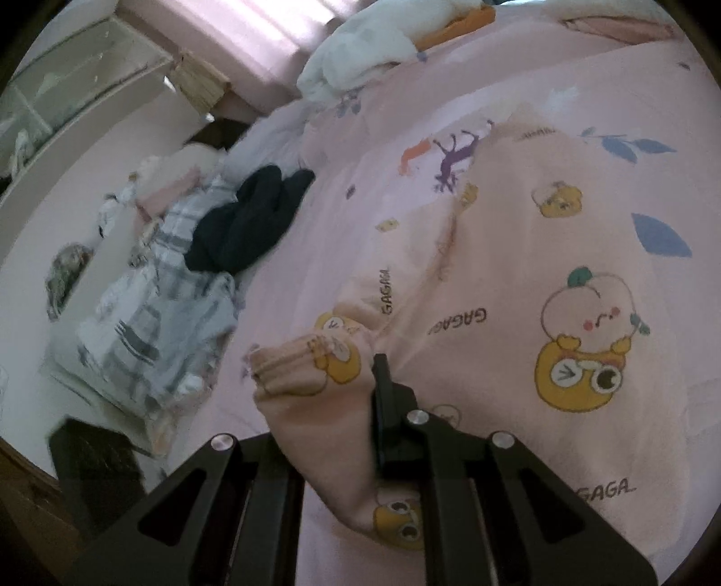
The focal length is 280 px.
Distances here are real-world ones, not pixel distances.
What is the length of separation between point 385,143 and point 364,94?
0.186 m

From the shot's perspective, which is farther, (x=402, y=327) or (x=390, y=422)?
(x=402, y=327)

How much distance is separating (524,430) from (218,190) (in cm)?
91.3

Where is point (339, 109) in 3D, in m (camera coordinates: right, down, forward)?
(-0.050, -0.426, 0.529)

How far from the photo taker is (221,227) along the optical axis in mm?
533

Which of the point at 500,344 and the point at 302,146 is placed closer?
the point at 500,344

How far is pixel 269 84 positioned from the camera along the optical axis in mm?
1053

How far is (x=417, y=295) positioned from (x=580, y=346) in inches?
3.18

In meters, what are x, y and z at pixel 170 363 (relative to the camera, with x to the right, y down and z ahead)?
(-0.355, 0.127, 0.412)

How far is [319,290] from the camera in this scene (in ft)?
0.944

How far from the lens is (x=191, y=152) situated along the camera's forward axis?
2.893ft

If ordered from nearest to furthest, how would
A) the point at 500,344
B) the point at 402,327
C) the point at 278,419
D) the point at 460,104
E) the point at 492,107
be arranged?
the point at 278,419
the point at 500,344
the point at 402,327
the point at 492,107
the point at 460,104

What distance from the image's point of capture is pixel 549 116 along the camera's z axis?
7.32 inches

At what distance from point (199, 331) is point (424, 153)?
1.406 ft

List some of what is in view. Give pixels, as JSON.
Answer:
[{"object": "dark box", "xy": [95, 460]}]

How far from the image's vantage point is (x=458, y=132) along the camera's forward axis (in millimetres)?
279

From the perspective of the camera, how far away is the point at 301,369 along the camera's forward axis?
6.9 cm

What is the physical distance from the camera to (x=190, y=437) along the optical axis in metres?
0.316
